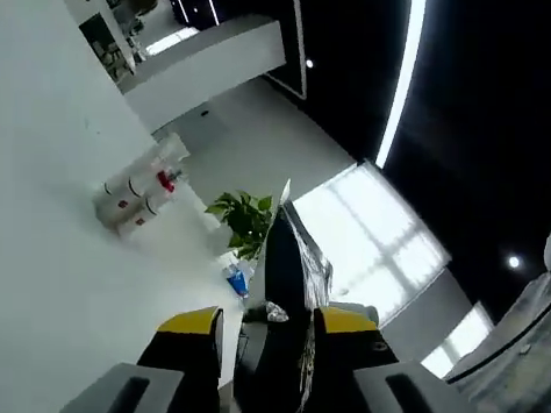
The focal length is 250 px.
1. What's the camera's distance to the spot at <113, 171>? Reply in plain English.
The spot at <113, 171> has a depth from the camera of 1.6ft.
2. depth of the spot at <183, 206>
Reply in plain English.
In this image, the depth of the spot at <183, 206> is roughly 3.4ft.
3. Pick the nearer of the spot at <358, 216> and the spot at <426, 123>. Reply in plain English.
For the spot at <358, 216> versus the spot at <426, 123>, closer to the camera is the spot at <426, 123>.
4. What's the distance to the spot at <372, 204> from the camera position? Reply in plain English.
The spot at <372, 204> is at a depth of 9.0ft.
5. Find the distance between the spot at <252, 190> and the camera. Reply in plain English.
Seen from the camera, the spot at <252, 190> lies at a depth of 9.6ft.
6. Distance of the spot at <183, 87> from the lens? Reply in plain English.
From the viewpoint of this photo, the spot at <183, 87> is 8.1ft away.
